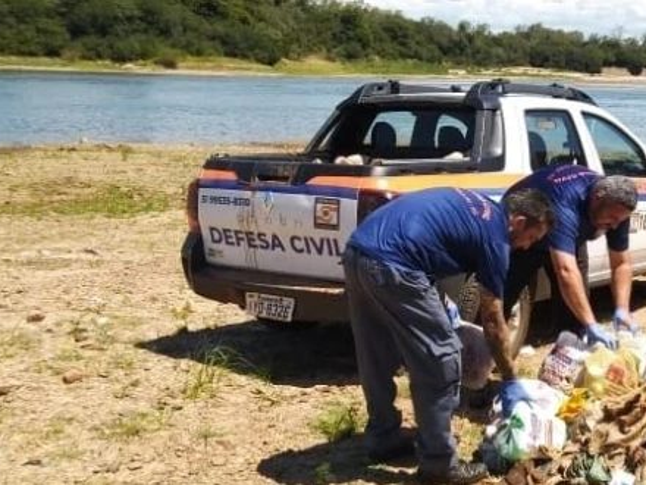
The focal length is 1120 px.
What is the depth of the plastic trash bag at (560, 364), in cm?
576.2
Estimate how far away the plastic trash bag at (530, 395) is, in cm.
516.4
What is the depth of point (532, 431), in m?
5.059
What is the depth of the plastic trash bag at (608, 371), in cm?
547.3
